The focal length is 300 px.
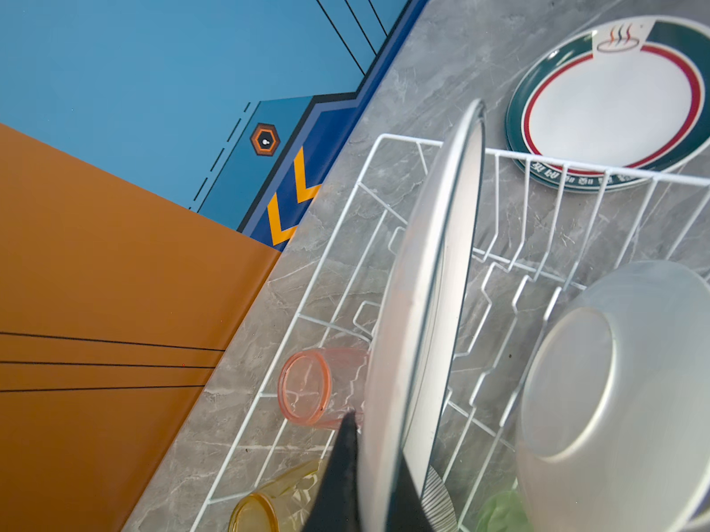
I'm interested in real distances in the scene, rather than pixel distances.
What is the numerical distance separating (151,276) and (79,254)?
8.1 cm

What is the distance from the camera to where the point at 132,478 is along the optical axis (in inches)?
21.76

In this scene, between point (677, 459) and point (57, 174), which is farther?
point (57, 174)

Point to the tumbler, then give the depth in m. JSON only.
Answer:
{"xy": [306, 391], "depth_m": 0.280}

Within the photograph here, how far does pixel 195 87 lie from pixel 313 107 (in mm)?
171

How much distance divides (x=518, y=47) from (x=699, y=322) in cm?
39.2

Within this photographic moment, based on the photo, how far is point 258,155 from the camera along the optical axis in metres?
0.45

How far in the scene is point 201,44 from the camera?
35.0 centimetres

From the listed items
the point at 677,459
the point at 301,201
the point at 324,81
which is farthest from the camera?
the point at 301,201

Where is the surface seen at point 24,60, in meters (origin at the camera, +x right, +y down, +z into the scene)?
(-0.295, -0.172, 0.275)

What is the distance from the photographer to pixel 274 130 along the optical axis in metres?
0.45

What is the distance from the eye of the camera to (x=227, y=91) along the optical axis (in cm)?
38.8

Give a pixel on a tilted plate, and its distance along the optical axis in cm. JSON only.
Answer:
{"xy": [416, 322], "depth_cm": 6.9}

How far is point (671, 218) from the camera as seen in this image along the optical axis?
0.842 feet

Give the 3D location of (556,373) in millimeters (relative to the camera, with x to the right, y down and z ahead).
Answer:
(137, 68, 197)

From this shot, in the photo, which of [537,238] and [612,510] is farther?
[537,238]

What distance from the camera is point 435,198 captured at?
7.4 cm

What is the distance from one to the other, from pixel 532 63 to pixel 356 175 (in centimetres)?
27.1

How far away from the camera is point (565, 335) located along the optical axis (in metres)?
0.21
